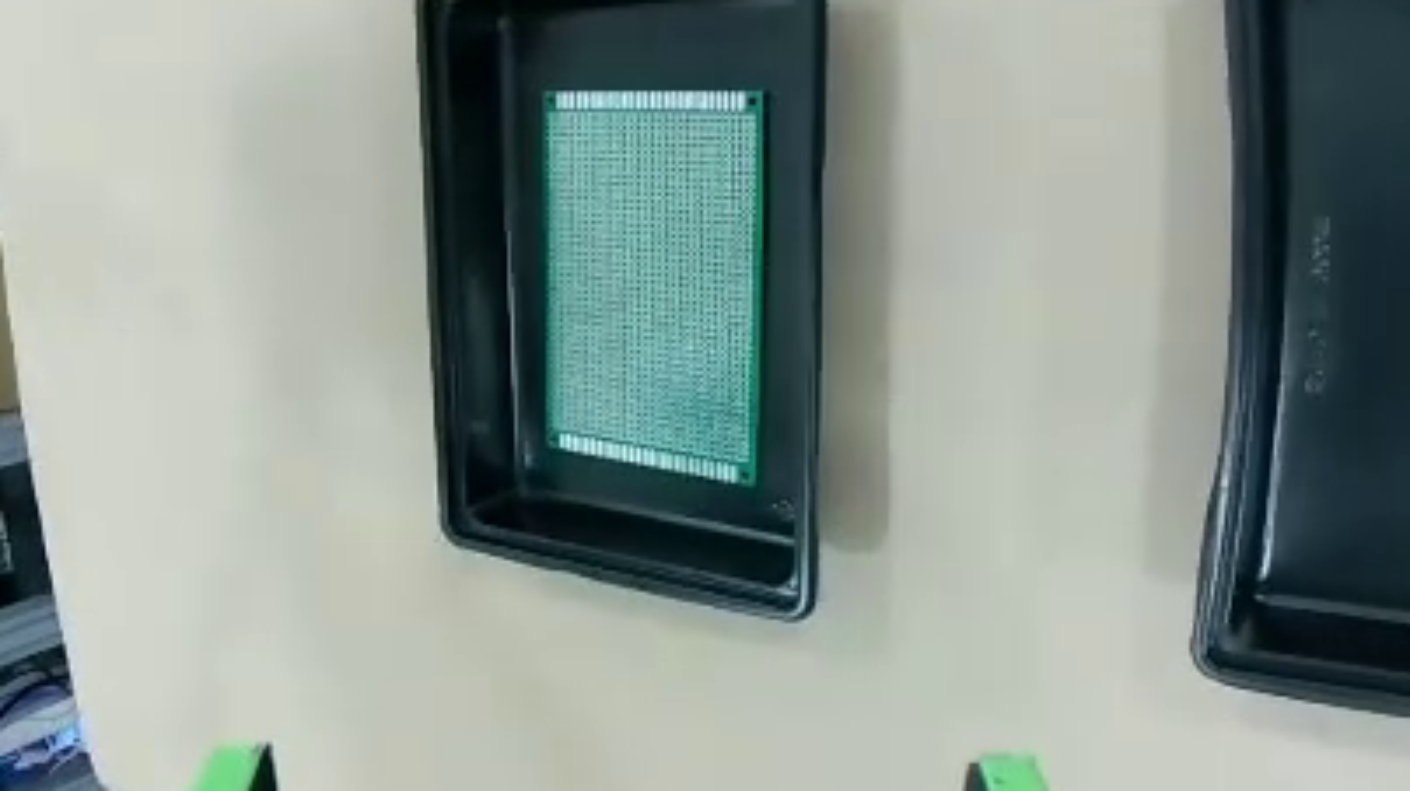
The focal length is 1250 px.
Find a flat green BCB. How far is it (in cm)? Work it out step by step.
Position in the image: (659, 285)
Opposite edges: (654, 92), (654, 467)
Size in the image = 467 − 92 = 375 px
True size ≈ 11.9 cm
Distance = focal length × true size / size in the image = 1250 × 11.9 / 375 = 39.7 cm
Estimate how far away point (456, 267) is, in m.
0.40
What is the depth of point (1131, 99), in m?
0.29
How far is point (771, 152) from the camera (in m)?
0.35
